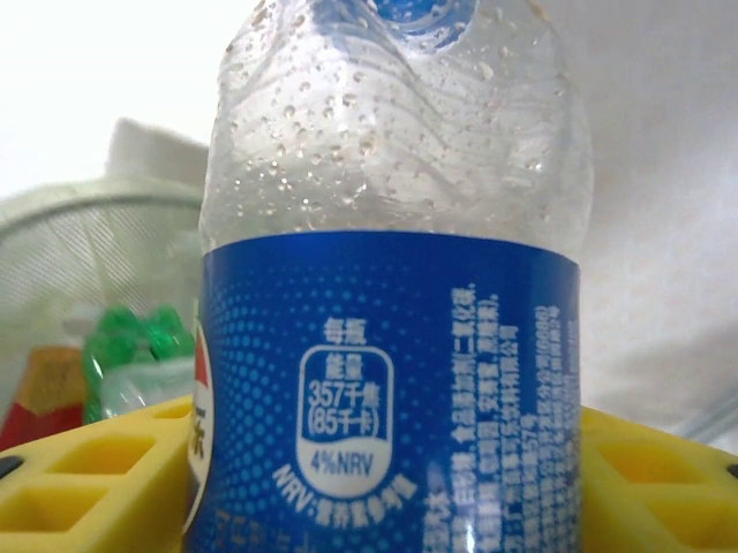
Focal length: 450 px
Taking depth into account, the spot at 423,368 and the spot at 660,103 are 47.1 cm apart.
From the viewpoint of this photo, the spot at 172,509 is 6.6 cm away.
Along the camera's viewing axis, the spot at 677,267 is 54.4 cm out.
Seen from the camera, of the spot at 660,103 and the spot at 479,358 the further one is the spot at 660,103.
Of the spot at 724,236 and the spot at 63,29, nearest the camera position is the spot at 63,29.
